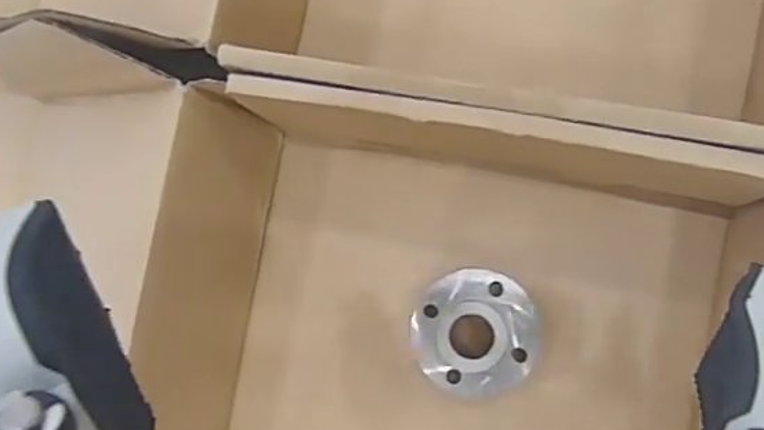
the metal flanged bushing near (474, 325), width
A. 0.055 meters B. 0.082 meters

A.

What's the camera's distance to the metal flanged bushing near (474, 325)?
A. 0.282 meters B. 1.165 meters C. 0.573 meters D. 2.370 meters

A.

